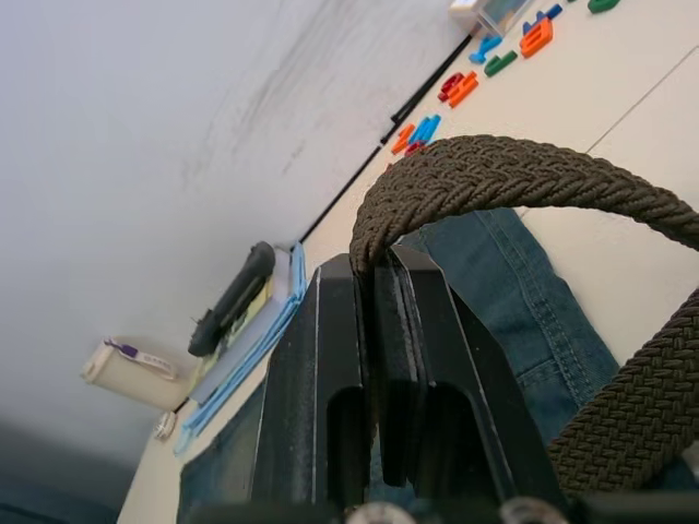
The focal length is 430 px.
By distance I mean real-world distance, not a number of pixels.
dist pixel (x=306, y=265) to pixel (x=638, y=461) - 57 cm.
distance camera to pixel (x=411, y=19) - 60 cm.
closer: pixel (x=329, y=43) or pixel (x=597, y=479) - Pixel (x=597, y=479).
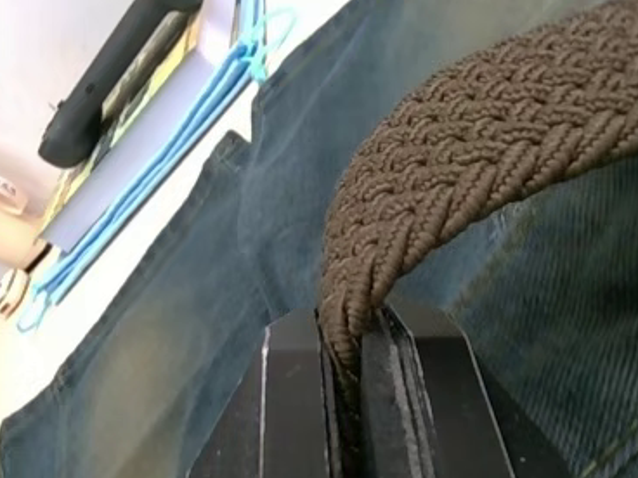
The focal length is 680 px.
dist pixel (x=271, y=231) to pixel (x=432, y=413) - 23 cm.
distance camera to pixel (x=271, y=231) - 29 cm.
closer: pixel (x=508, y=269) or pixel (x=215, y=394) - Pixel (x=508, y=269).
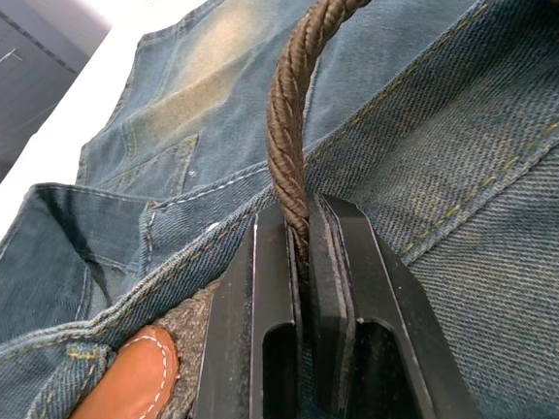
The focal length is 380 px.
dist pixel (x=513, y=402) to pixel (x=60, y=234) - 21 cm.
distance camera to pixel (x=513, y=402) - 7 cm.
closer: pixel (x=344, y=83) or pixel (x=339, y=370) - Pixel (x=339, y=370).
